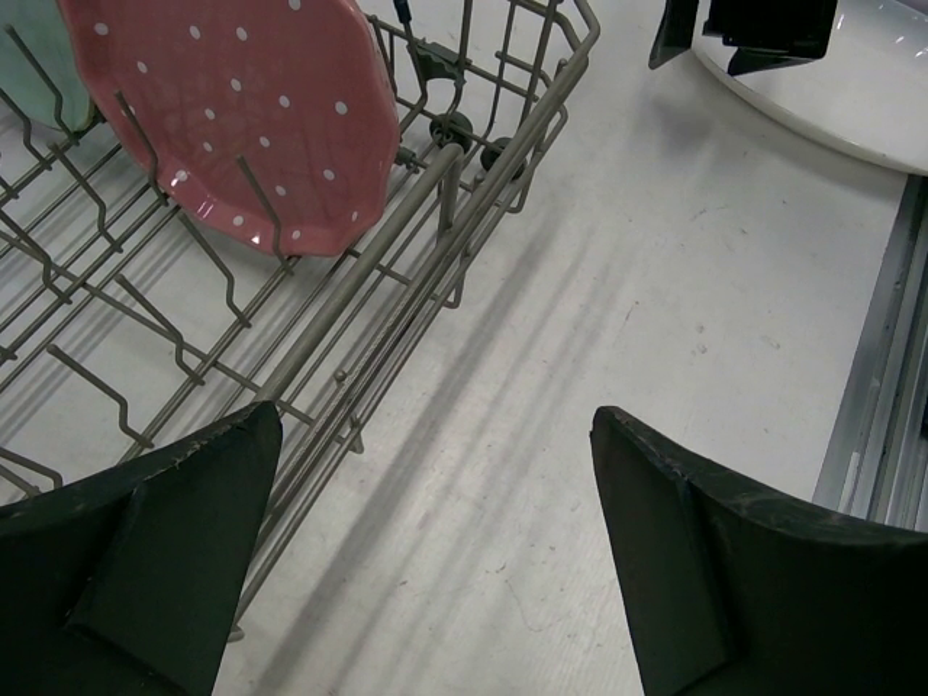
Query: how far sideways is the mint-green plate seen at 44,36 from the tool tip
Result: left by 231 millimeters
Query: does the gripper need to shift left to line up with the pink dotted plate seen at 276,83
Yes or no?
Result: yes
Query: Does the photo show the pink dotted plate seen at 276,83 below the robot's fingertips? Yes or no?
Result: no
